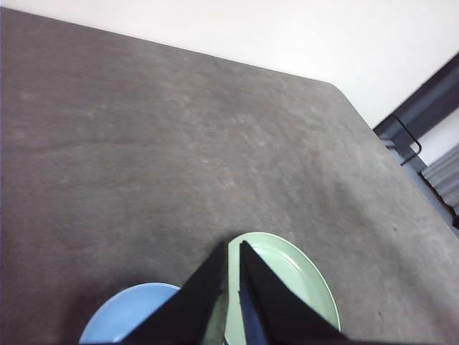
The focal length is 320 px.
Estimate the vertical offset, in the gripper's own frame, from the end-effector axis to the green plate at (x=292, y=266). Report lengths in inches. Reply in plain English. It's 9.3 in down.
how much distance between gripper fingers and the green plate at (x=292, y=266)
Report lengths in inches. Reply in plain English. Roughly 15.7 in.
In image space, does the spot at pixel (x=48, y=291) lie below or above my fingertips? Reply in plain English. The spot at pixel (x=48, y=291) appears below the fingertips in the picture.
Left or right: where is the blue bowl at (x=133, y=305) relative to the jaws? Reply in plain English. Left for the blue bowl at (x=133, y=305).
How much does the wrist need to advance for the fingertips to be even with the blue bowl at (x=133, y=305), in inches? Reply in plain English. 6.1 in in the pointing direction.
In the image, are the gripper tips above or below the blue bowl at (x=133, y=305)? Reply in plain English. In the image, the gripper tips are above the blue bowl at (x=133, y=305).
